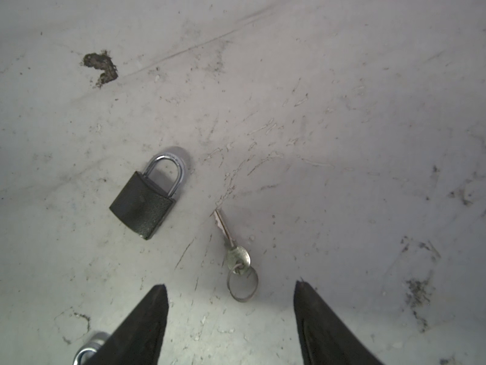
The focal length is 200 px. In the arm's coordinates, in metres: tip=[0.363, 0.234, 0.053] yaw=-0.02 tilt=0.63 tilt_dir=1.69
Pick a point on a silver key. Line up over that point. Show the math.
Silver key: at (237, 255)
Spot straight below the gripper: (232, 271)
Error right in the picture ≈ 0.003 m
Error up in the picture ≈ 0.009 m
Picture right, in the arm's axes = (cos(yaw), sin(yaw)) = (cos(-0.02), sin(-0.02)) = (1.000, -0.020)
Picture up, in the arm's axes = (-sin(yaw), cos(yaw)) = (0.020, 1.000)
Move = error right × picture right + error up × picture up = 0.003 × (1.000, -0.020) + 0.009 × (0.020, 1.000) = (0.003, 0.009) m
Goal = tip + move = (0.363, 0.234) + (0.003, 0.009) = (0.366, 0.243) m
Length of the move = √(0.003² + 0.009²) = 0.009 m
Lined up before moving (within 0.02 m)? 0.009 < 0.02, so yes
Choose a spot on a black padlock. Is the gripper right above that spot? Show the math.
Black padlock: at (142, 206)
Spot straight below the gripper: (232, 271)
Error right in the picture ≈ -0.055 m
Error up in the picture ≈ 0.039 m
Picture right, in the arm's axes = (cos(yaw), sin(yaw)) = (cos(-0.02), sin(-0.02)) = (1.000, -0.020)
Picture up, in the arm's axes = (-sin(yaw), cos(yaw)) = (0.020, 1.000)
Move = error right × picture right + error up × picture up = -0.055 × (1.000, -0.020) + 0.039 × (0.020, 1.000) = (-0.054, 0.040) m
Goal = tip + move = (0.363, 0.234) + (-0.054, 0.040) = (0.309, 0.274) m
Length of the move = √((-0.054)² + 0.040²) = 0.067 m
Lined up (within 0.02 m)? 0.067 ≥ 0.02, so no
